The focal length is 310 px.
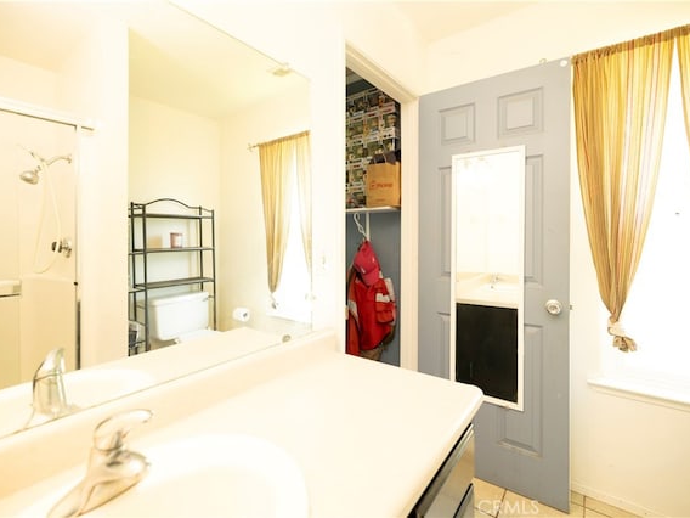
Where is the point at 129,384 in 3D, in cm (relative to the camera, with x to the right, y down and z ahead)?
(-48, 28, 70)

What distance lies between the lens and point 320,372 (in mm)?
1026

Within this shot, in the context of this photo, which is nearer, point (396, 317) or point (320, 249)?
point (320, 249)

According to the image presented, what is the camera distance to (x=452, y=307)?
5.80ft

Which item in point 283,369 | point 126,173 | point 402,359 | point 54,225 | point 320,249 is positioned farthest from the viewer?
point 402,359

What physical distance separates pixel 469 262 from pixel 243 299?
126cm

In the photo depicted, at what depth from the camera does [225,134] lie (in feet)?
3.07

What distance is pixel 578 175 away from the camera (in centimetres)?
151

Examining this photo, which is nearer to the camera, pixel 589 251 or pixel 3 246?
pixel 3 246

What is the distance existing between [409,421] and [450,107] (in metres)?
1.65

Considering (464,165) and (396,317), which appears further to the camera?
(396,317)

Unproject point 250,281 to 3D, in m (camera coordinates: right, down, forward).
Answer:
(-0.31, 0.07, 1.04)

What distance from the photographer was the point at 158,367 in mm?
766

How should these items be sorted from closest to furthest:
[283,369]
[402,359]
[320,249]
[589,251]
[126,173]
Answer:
[126,173] < [283,369] < [320,249] < [589,251] < [402,359]

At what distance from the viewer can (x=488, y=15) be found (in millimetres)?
1736

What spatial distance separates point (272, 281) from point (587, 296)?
155 centimetres

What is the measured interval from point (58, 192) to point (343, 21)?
119 centimetres

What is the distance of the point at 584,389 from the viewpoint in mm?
1589

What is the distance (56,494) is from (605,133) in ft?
6.84

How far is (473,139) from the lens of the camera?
66.4 inches

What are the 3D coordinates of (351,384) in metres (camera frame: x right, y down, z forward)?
(0.02, 0.37, 0.92)

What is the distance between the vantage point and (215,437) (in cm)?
63

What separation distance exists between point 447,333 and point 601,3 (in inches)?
70.4
